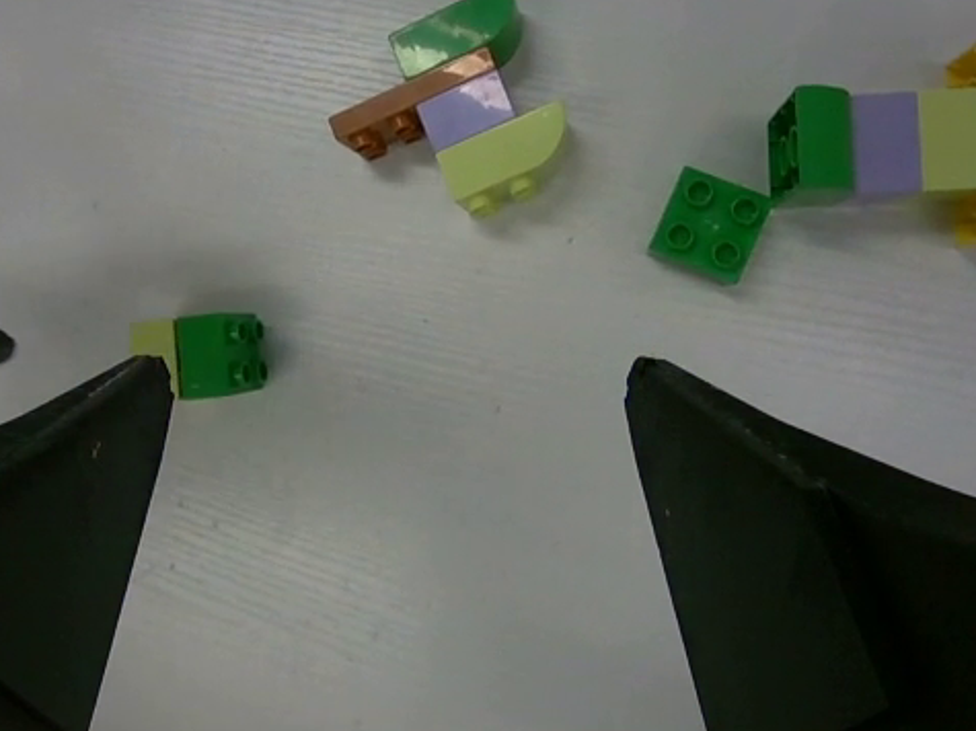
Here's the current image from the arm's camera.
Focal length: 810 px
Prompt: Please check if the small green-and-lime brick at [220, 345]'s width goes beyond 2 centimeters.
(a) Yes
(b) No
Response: (a)

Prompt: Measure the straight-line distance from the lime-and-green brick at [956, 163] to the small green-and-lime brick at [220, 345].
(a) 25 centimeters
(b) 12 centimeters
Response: (a)

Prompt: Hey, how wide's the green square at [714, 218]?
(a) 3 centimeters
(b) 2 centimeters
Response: (a)

